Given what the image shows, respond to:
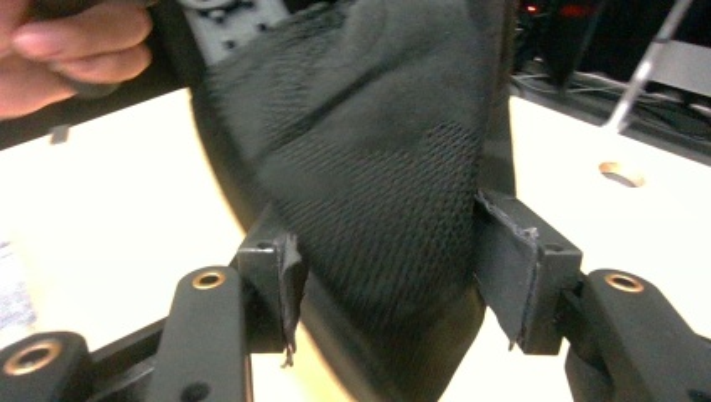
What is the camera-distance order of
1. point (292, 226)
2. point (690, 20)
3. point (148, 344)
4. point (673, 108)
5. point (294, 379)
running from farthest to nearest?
point (673, 108) > point (690, 20) > point (294, 379) > point (292, 226) > point (148, 344)

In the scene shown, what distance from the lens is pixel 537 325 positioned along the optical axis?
0.075 meters

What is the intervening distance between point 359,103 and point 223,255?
0.260 m

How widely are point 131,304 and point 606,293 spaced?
1.064 feet

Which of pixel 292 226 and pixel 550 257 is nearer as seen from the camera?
pixel 550 257

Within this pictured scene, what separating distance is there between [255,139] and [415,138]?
0.156ft

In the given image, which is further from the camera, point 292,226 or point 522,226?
point 292,226

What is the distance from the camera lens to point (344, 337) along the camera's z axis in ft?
0.353

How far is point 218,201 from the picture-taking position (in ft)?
1.243

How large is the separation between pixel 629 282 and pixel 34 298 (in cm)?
38.9

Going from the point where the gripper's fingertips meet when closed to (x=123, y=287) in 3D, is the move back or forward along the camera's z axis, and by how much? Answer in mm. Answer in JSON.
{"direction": "forward", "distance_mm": 189}

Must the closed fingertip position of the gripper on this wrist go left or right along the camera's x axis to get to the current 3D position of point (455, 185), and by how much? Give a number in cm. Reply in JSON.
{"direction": "right", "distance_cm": 2.1}

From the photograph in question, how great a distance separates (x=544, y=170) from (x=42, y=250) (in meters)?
0.517

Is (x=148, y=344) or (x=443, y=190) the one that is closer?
(x=148, y=344)

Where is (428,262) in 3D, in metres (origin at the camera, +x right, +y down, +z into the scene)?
(0.021, 0.018, 0.106)

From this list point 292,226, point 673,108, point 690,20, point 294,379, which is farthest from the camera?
point 673,108

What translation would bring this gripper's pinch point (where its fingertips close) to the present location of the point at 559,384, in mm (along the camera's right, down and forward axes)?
(130, 119, 134)

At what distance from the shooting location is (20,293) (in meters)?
0.296

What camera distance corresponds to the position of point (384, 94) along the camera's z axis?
0.108m

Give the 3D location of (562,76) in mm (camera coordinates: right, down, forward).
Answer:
(930, -558, 1623)

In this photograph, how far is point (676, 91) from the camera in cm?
166.2

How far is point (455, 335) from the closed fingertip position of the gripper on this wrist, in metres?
0.044

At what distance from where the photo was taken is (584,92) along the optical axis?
183.3 centimetres

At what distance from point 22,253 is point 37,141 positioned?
0.208 meters

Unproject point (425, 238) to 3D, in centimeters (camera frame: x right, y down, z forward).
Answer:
(2.0, 1.1, 10.6)

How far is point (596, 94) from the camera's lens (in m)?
1.816

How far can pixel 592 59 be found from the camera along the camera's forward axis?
1.865 m
